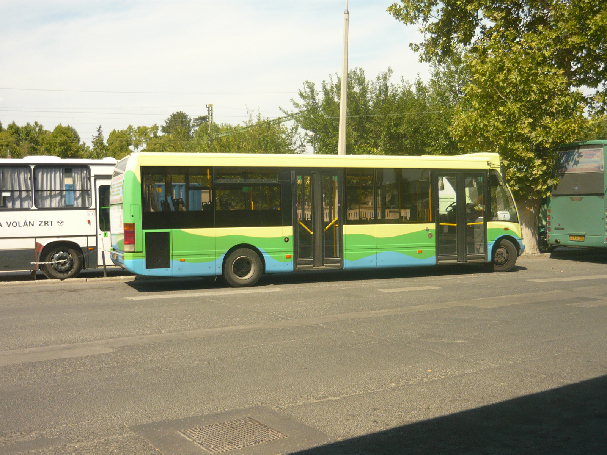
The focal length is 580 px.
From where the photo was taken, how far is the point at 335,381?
5.55 metres

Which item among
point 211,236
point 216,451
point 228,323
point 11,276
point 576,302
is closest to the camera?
point 216,451

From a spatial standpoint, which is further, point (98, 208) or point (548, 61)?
point (548, 61)

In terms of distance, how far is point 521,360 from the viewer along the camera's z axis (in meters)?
6.27

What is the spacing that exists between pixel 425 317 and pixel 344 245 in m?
4.85

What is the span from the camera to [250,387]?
5387mm

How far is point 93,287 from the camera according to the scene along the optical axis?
41.4 feet

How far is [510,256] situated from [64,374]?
12.3 meters

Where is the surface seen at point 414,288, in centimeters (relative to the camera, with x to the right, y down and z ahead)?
(231, 127, 1214)

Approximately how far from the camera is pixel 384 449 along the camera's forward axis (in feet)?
13.0

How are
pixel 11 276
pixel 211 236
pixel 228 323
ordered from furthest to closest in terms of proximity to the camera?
pixel 11 276, pixel 211 236, pixel 228 323

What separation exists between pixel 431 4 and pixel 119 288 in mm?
15979

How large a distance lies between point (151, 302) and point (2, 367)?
14.3 ft

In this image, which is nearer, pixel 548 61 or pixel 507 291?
pixel 507 291

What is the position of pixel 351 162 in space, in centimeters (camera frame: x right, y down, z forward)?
(113, -152, 1364)

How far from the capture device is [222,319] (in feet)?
28.5

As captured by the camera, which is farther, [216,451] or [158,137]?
[158,137]

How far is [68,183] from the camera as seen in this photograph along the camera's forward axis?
46.7 ft

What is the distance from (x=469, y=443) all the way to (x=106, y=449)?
2.51 metres

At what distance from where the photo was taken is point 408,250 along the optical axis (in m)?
14.1

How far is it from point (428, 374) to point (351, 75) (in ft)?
97.8

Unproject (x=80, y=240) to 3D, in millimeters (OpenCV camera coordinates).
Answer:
(-5436, 320, 14172)

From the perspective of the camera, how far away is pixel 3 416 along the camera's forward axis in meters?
4.63
